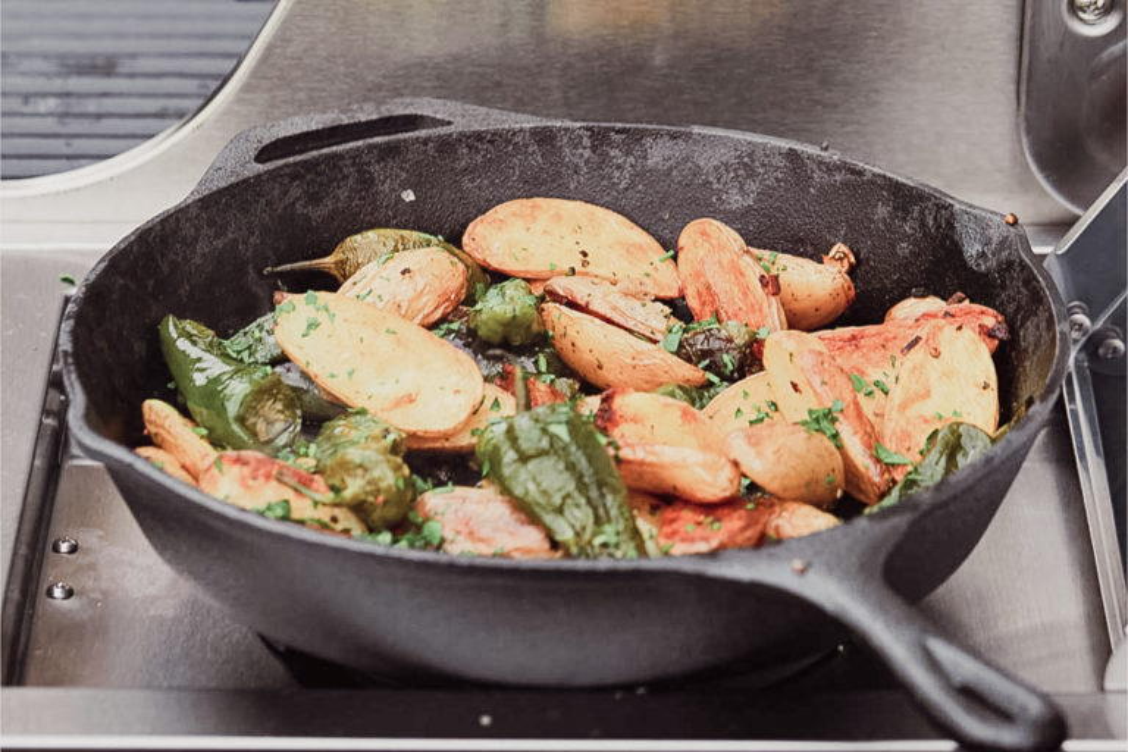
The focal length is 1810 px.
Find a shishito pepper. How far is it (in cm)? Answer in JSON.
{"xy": [561, 479], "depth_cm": 51.2}
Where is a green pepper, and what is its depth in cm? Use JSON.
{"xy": [381, 248], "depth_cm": 64.4}
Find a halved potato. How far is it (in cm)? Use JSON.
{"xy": [570, 244], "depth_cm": 64.3}
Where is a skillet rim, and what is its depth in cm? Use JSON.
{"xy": [749, 555], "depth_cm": 46.8}
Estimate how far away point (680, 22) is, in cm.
69.3
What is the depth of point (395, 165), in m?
0.654
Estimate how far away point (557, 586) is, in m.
0.471
